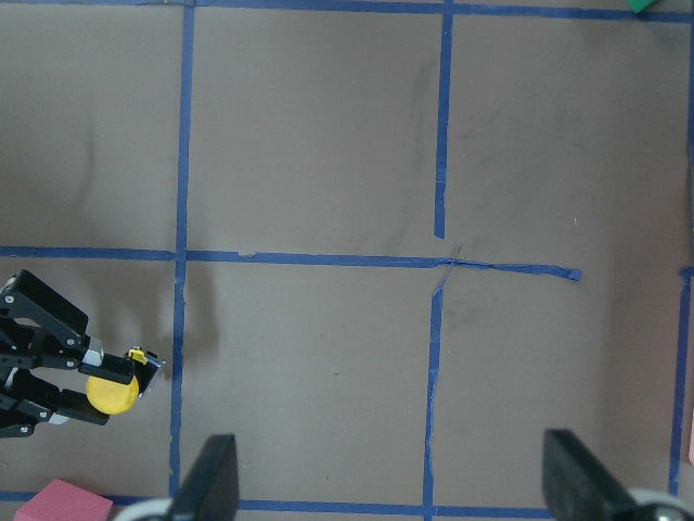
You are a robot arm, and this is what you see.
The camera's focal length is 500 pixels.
Q1. What depth does the camera see pixel (178, 485) at?
A1. 19.0 inches

Q2. Quick one: depth of pixel (510, 162)?
A2. 18.6 inches

Q3. Work out how far pixel (178, 485) is from pixel (266, 103).
A3. 14.7 inches

Q4. What's the length of the vector from pixel (372, 434) to pixel (246, 391)?
A4. 5.0 inches

Q5. Checking: how far is pixel (246, 391) from my camera right now?
A5. 18.9 inches

Q6. Calculate the distance from pixel (516, 431) to pixel (510, 162).
A6. 10.1 inches

Q7. From where this photo was taken, how far away is pixel (372, 434)?
A7. 19.0 inches

